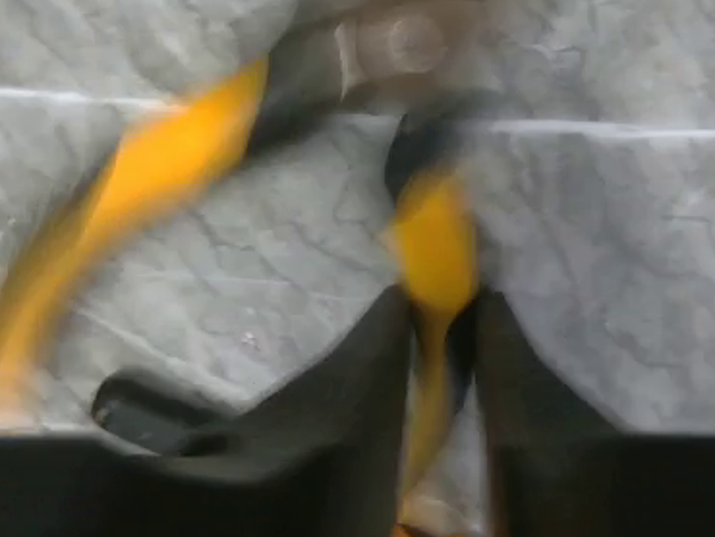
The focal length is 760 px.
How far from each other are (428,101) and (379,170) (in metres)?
0.016

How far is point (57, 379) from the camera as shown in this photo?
0.557ft

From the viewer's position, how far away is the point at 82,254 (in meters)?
0.151

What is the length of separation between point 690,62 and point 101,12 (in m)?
0.099

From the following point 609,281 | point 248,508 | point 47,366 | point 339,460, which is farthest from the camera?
point 47,366

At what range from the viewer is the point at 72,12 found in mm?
129

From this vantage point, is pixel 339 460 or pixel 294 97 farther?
pixel 294 97

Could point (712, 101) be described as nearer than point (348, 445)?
No

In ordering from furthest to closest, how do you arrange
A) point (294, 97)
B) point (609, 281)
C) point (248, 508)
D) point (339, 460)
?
point (609, 281) > point (294, 97) > point (339, 460) > point (248, 508)

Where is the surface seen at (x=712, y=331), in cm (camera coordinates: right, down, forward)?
(7.3, 1.3, 14.9)

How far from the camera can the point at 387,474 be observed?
103 mm

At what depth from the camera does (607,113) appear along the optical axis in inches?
5.03

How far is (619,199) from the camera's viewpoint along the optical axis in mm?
136

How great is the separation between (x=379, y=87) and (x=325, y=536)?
0.082 metres

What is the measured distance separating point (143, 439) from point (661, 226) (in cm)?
11.5

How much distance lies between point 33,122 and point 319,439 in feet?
0.299

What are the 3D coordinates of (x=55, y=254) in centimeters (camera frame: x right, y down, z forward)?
(-5.6, -0.3, 15.2)

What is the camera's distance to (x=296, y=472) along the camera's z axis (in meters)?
0.063

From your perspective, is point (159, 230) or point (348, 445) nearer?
point (348, 445)

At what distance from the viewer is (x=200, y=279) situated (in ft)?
0.505

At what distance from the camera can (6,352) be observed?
0.166 m

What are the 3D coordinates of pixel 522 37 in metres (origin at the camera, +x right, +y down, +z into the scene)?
(0.028, -0.039, 0.123)

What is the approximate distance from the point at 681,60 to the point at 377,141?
2.15 inches
